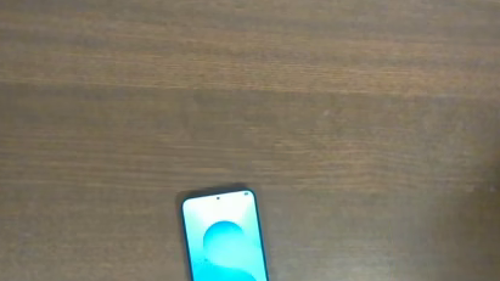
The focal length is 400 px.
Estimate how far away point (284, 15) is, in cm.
42.1
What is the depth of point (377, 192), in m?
0.424
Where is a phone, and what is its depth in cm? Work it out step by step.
Pixel: (223, 230)
Edge pixels: (191, 277), (265, 265)
Span in the image = sqrt((265 - 191)^2 + (277 - 265)^2) = 75 px
Physical span ≈ 7.5 cm
Distance from the camera = focal length * physical span / span in the image = 400 * 7.5 / 75 = 40.0 cm
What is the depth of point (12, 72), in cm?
38.5
